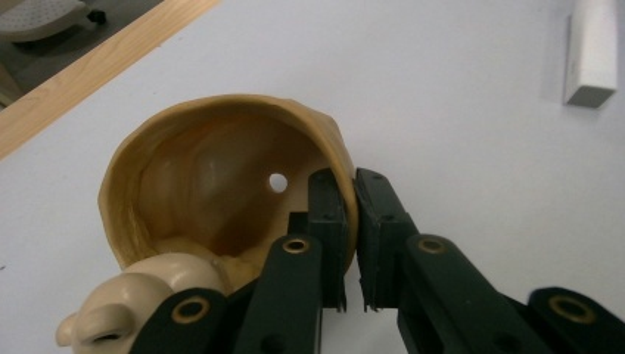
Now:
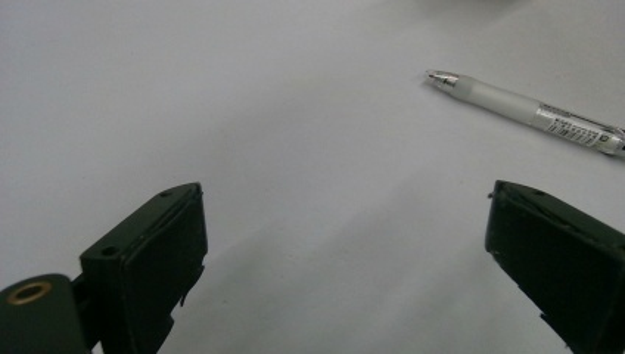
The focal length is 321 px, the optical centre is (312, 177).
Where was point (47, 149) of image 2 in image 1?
out of view
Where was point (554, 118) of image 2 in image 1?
out of view
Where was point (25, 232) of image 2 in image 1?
out of view
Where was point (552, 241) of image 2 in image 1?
on the gripper
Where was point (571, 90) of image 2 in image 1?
out of view
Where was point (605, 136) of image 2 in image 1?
out of view
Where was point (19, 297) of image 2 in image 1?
on the gripper
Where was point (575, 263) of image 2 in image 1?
on the gripper
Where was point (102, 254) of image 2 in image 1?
on the gripper
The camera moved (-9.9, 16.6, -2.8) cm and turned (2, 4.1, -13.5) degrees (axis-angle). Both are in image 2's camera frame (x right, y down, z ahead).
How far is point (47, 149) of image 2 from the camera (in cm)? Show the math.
In image 1: out of view, so can't triangulate
Depth ≈ 14.6 cm
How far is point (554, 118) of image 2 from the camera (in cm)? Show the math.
In image 1: out of view, so can't triangulate
Depth ≈ 14.8 cm
